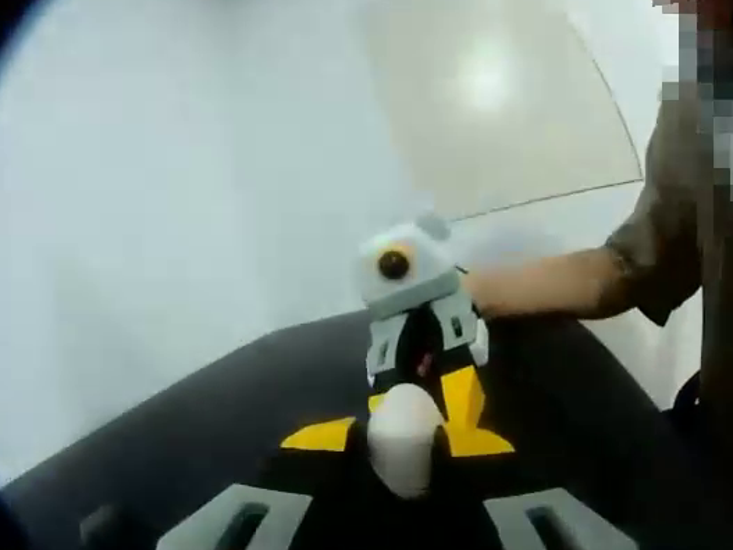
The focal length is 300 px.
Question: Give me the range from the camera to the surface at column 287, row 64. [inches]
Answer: 27.4 in

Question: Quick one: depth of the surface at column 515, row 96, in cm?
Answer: 54.1 cm

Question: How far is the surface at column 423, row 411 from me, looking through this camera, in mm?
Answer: 115 mm

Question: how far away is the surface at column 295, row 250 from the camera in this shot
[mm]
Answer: 766 mm

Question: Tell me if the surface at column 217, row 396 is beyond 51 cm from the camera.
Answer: no

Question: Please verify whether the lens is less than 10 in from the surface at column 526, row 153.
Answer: no

